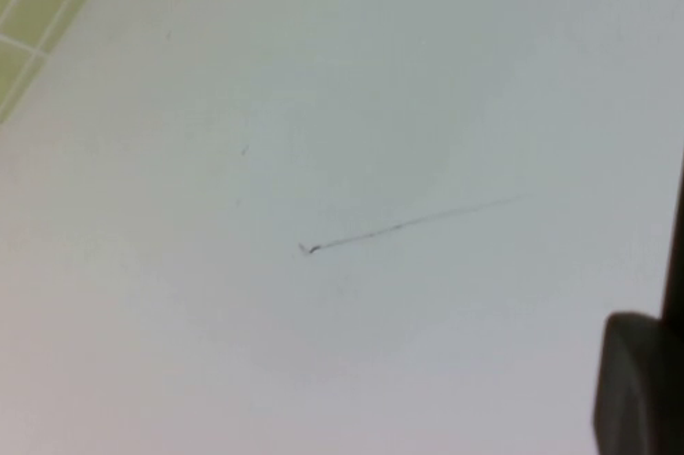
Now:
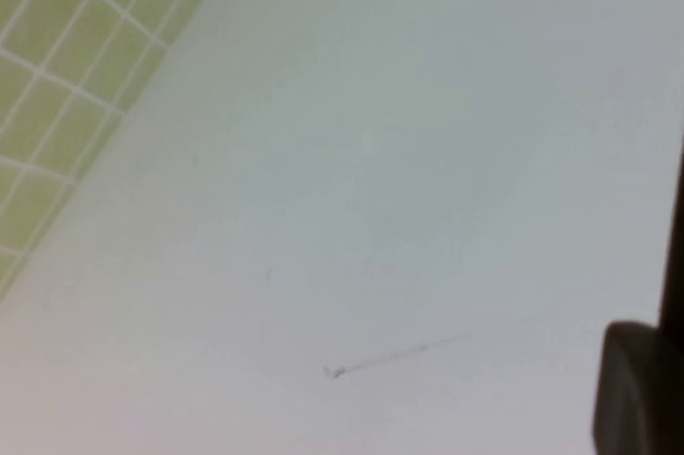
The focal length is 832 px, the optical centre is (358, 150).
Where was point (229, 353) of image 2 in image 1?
[201, 230]
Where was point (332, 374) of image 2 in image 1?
[303, 252]
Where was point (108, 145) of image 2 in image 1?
[77, 17]
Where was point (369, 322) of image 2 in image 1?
[341, 202]
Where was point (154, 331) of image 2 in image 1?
[127, 207]
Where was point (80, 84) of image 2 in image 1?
out of view
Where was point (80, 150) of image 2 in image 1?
[48, 21]
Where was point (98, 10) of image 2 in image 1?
out of view
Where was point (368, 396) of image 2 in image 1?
[338, 273]
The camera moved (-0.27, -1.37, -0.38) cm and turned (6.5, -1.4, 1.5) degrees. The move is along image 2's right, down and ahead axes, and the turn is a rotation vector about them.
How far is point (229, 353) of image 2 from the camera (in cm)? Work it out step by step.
In image 1: (201, 230)
Lens distortion: small
Corrected for the turn = (201, 230) rotated by (-6.5, 1.4, -1.5) degrees = (223, 330)
Disparity in y = 330 - 353 = -23 px
Pixels from centre = 330 - 150 = 180 px
Depth = (focal length * move down - pixels from centre * move ahead) / disparity = (832 * (-1.37) - 180 * (-0.38)) / (-23) = (-1139.84 - (-68.4)) / (-23) = -1071.44 / (-23) = 46.6 cm
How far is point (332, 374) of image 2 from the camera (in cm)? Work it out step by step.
In image 1: (303, 252)
Lens distortion: small
Corrected for the turn = (303, 252) rotated by (-6.5, 1.4, -1.5) degrees = (326, 351)
Disparity in y = 351 - 374 = -23 px
Pixels from centre = 351 - 150 = 201 px
Depth = (focal length * move down - pixels from centre * move ahead) / disparity = (832 * (-1.37) - 201 * (-0.38)) / (-23) = (-1139.84 - (-76.38)) / (-23) = -1063.46 / (-23) = 46.2 cm
